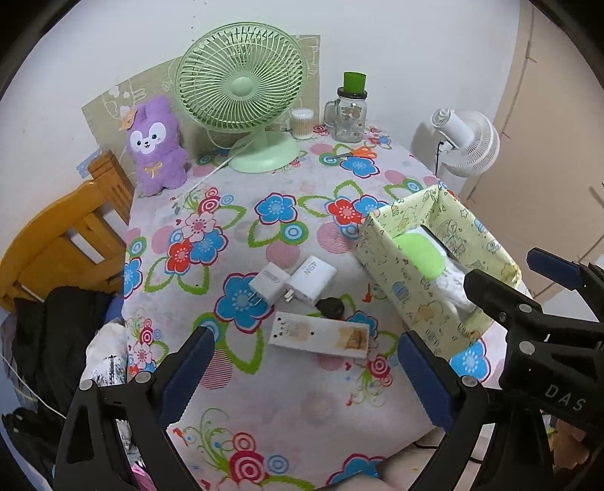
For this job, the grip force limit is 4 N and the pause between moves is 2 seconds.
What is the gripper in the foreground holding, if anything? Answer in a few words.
Nothing, it's empty.
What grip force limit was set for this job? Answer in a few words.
4 N
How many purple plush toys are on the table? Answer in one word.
One
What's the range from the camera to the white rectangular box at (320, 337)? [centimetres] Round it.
27 cm
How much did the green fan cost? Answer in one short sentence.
I can't tell the fan's price from the photo.
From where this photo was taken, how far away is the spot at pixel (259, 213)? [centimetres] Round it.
41 cm
